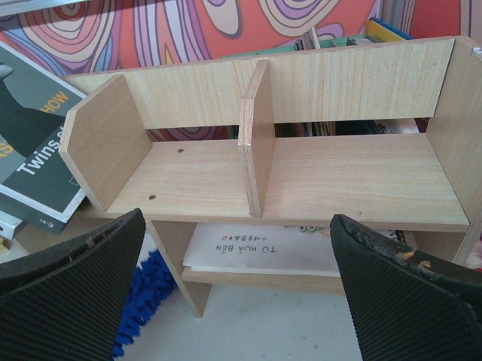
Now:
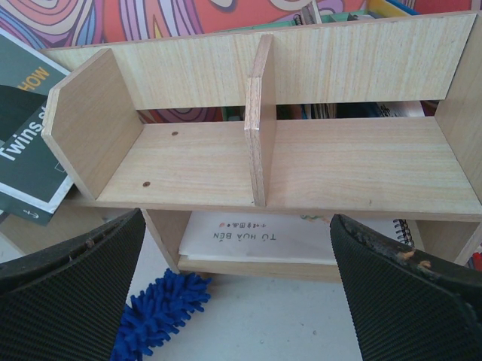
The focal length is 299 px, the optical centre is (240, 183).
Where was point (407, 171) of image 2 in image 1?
[396, 185]
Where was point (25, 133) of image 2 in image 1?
[44, 150]
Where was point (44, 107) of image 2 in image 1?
[62, 127]
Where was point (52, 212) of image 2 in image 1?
[65, 222]
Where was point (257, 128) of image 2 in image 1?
[249, 144]
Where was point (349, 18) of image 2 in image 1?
[348, 42]
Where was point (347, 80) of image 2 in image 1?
[339, 100]
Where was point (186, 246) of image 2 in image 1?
[190, 257]
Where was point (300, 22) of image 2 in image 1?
[302, 47]
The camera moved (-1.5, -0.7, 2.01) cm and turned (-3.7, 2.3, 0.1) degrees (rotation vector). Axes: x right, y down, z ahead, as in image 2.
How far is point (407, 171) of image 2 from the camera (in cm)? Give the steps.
In image 1: (396, 185)
Lens distortion: small
Without the rotation = (396, 185) rotated by (3.7, -2.3, -0.1) degrees = (381, 166)
Disparity in x = 381 - 407 = -26 px
Pixels from centre = 381 - 240 = 141 px
Depth = (focal length * move right - pixels from centre * move ahead) / disparity = (299 * (-1.5) - 141 * 2.01) / (-26) = (-448.5 - 283.41) / (-26) = -731.91 / (-26) = 28.2 cm
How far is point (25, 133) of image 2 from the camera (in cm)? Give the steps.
In image 1: (44, 150)
Lens distortion: small
Without the rotation = (44, 150) rotated by (3.7, -2.3, -0.1) degrees = (24, 129)
Disparity in y = 129 - 133 = -4 px, too small to triangulate
Depth ~ 29.5 cm
